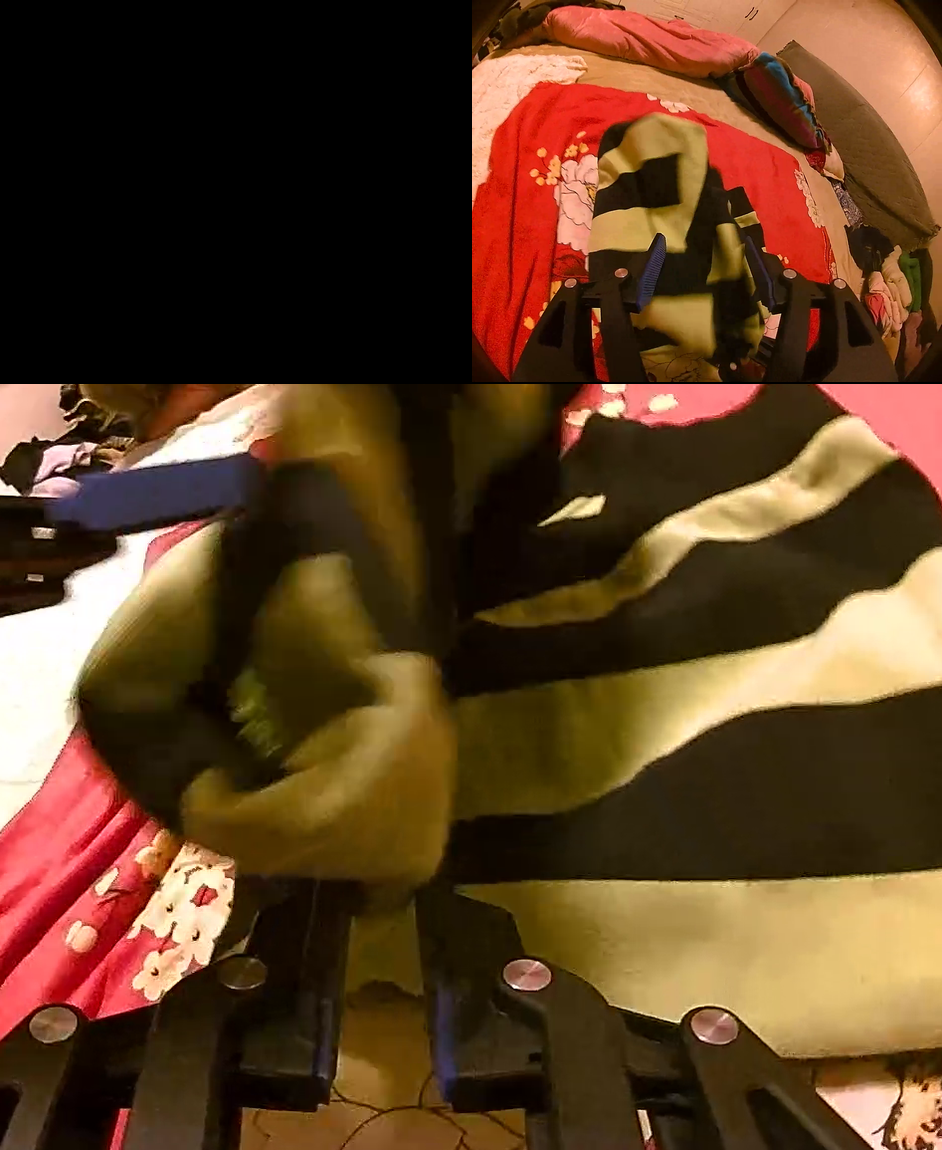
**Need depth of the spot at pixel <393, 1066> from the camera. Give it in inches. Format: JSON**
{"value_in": 6.2}

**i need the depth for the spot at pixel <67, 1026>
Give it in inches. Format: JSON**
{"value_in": 2.3}

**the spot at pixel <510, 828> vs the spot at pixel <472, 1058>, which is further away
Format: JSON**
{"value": "spot at pixel <510, 828>"}

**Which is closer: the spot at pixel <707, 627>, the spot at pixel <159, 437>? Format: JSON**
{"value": "spot at pixel <707, 627>"}

